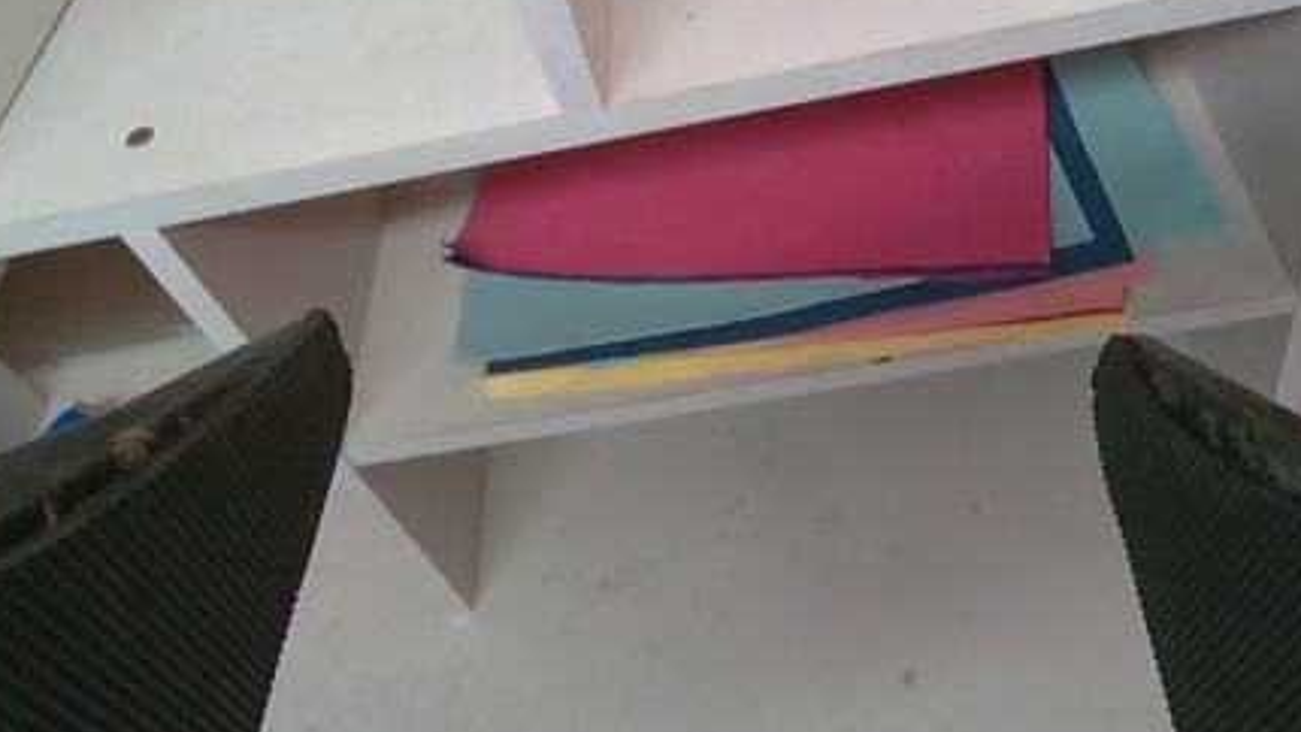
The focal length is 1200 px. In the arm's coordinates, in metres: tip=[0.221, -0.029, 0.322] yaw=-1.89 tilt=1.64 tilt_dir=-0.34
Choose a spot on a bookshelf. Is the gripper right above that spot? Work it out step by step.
Bookshelf: pixel (246, 116)
Where the gripper would land: (812, 609)
Gap right in the picture: about -0.148 m
Gap up in the picture: about 0.151 m
Picture right, in the arm's axes = (cos(yaw), sin(yaw)) = (cos(-1.89), sin(-1.89)) = (-0.314, -0.949)
Picture up, in the arm's axes = (-sin(yaw), cos(yaw)) = (0.949, -0.314)
Move = gap right * picture right + gap up * picture up = -0.148 * (-0.314, -0.949) + 0.151 * (0.949, -0.314) = (0.190, 0.093) m
Target = tip + move = (0.221, -0.029) + (0.190, 0.093) = (0.411, 0.064) m
Distance to move = sqrt(0.190^2 + 0.093^2) = 0.212 m
Lined up (within 0.02 m)? 0.212 >= 0.02, so no
